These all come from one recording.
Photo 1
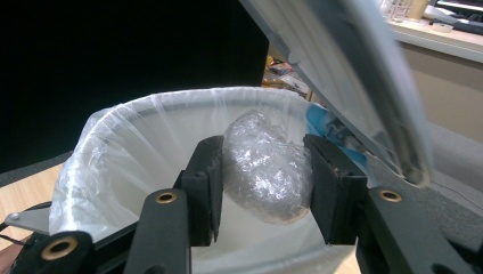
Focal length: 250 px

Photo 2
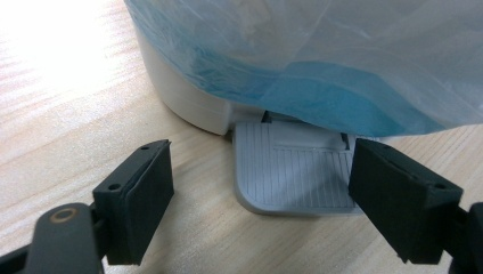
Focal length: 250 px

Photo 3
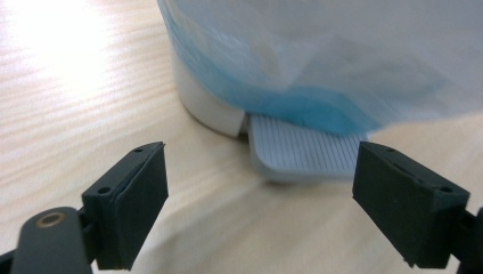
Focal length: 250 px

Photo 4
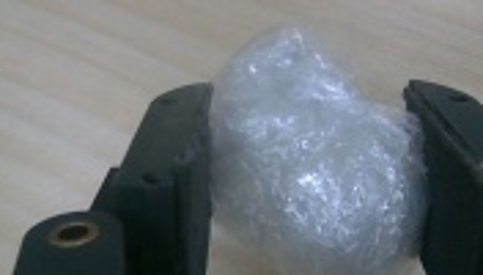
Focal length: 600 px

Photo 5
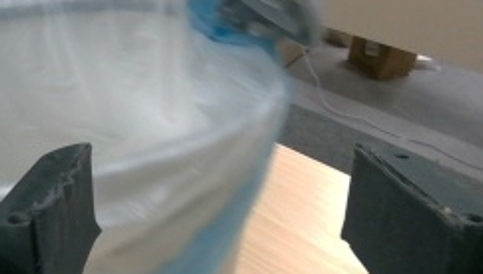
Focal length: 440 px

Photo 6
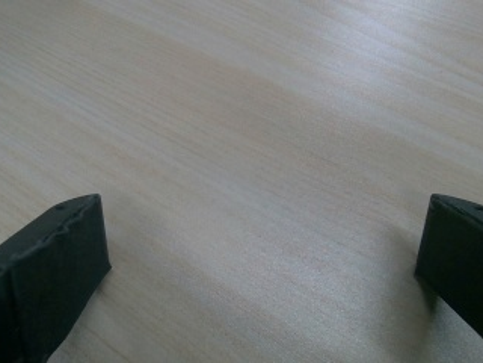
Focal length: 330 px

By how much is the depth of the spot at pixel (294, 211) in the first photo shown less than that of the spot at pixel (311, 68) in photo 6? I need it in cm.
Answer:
4.6
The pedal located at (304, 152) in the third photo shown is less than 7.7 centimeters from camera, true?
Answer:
no
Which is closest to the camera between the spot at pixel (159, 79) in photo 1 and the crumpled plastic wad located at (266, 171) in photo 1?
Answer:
crumpled plastic wad located at (266, 171) in photo 1
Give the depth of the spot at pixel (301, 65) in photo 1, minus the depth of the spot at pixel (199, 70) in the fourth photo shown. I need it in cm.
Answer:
6.6
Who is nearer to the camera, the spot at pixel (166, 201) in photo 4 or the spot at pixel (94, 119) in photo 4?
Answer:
spot at pixel (166, 201) in photo 4
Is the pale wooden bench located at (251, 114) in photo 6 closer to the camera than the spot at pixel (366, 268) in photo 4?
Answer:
no
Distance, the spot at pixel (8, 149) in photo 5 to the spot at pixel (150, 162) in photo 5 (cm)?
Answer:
19.4
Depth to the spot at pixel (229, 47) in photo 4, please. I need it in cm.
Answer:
16.1
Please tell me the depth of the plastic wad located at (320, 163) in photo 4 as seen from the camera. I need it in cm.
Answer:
9.2
